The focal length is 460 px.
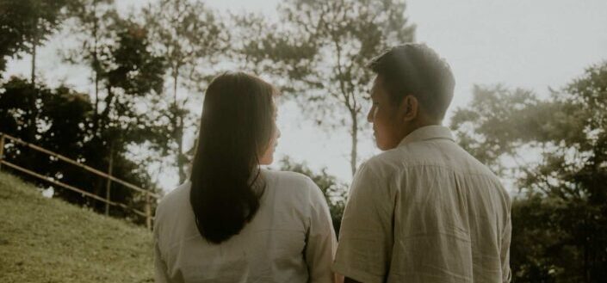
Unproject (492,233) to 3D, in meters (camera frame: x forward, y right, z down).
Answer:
(1.80, 0.74, 0.36)

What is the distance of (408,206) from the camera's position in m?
1.69

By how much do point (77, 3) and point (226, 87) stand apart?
28.6 m

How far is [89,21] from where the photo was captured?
88.1 ft

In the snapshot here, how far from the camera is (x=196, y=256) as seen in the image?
1850 mm

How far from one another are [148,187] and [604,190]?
24.5 meters

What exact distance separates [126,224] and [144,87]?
11428mm

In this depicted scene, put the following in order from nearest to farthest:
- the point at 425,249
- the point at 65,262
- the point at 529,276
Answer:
the point at 425,249, the point at 65,262, the point at 529,276

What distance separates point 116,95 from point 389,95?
1069 inches

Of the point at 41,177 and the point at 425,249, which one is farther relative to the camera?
the point at 41,177

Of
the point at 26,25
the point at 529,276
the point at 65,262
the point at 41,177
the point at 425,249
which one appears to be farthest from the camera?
the point at 26,25

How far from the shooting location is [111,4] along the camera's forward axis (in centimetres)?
2670

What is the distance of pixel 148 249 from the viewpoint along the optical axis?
12203 mm

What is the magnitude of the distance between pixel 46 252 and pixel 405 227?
10.0 metres

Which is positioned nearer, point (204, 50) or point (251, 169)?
point (251, 169)

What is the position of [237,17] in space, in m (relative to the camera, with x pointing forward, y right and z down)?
(23.91, -3.43, -6.41)

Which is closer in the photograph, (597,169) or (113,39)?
(597,169)

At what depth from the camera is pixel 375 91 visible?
1.96 meters

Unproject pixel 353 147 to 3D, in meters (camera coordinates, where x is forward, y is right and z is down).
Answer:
(22.70, 2.45, 0.30)

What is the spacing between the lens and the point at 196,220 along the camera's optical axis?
74.2 inches

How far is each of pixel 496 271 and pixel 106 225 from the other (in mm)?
13448

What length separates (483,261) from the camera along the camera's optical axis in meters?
1.78

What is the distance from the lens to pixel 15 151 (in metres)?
27.0
